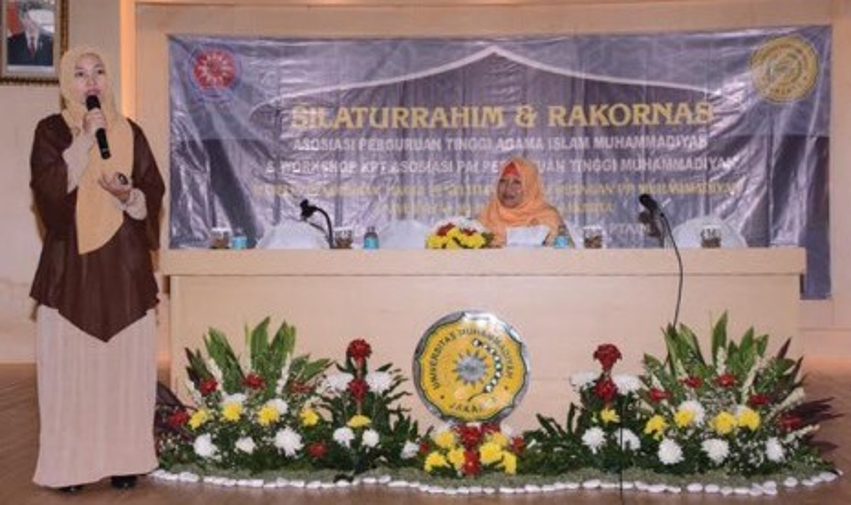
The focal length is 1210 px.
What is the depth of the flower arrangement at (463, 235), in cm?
509.0
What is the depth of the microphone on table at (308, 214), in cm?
538.7
